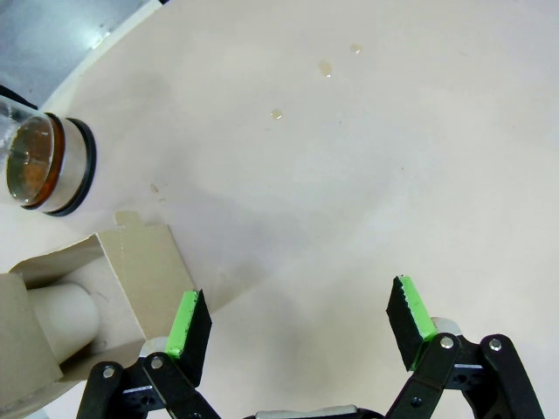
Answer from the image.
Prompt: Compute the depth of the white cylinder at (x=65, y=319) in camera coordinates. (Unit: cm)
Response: 21.2 centimetres

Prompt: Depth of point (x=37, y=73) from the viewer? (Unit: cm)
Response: 135.2 centimetres

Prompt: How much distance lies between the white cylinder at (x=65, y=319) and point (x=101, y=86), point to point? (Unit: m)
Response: 0.224 metres

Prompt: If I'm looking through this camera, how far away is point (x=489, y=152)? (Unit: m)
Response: 0.217 metres

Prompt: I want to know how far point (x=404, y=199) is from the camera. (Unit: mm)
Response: 226 millimetres

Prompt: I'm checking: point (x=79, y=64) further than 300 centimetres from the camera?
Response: no

